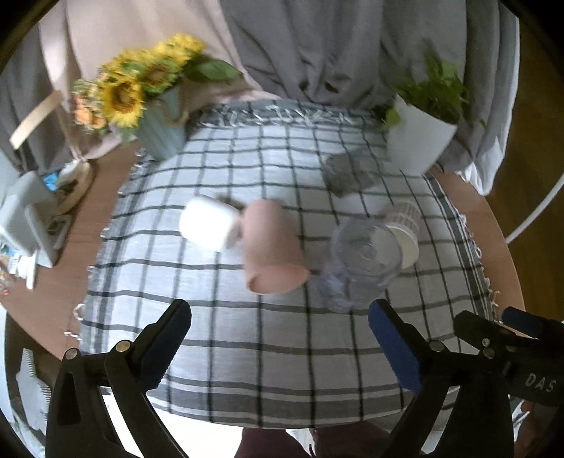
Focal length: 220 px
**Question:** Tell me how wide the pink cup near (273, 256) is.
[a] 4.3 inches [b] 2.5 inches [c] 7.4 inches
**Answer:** b

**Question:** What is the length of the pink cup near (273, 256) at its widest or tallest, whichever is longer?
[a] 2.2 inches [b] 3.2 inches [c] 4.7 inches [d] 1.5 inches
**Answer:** c

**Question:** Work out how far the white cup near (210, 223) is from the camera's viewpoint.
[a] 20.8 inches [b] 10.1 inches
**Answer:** b

